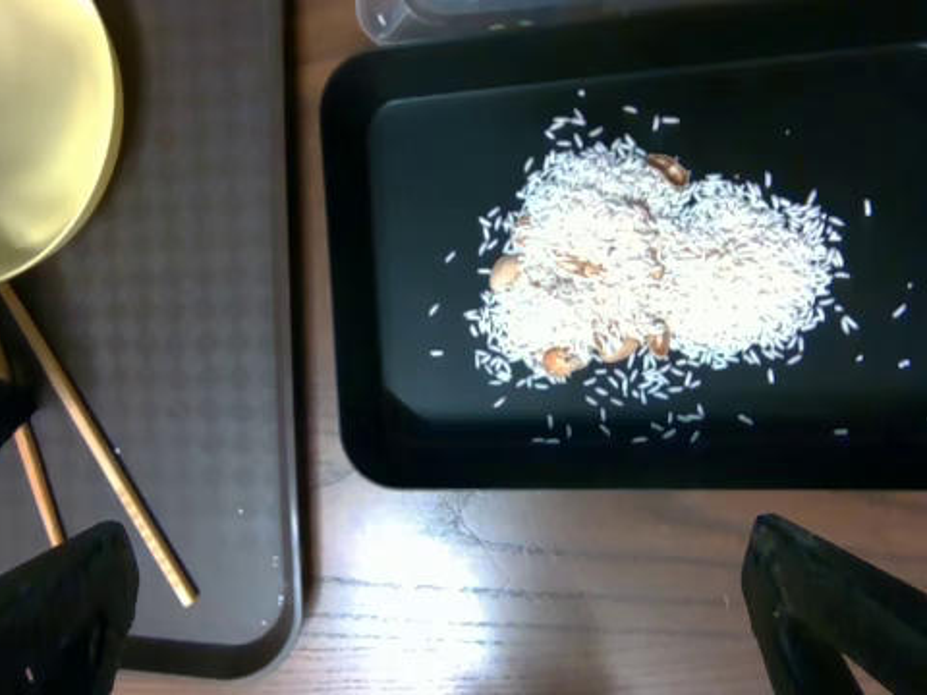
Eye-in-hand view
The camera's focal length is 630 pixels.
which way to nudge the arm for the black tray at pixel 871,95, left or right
Right.

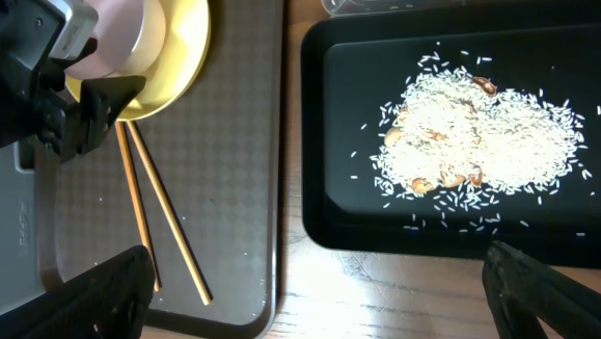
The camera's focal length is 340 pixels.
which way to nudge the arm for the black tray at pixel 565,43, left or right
Right.

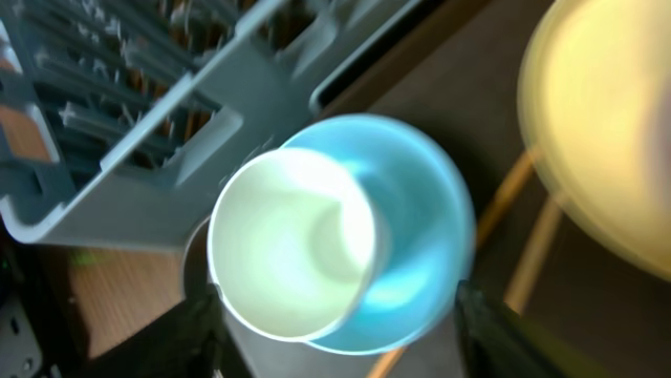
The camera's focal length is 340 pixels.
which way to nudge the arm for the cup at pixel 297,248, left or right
Left.

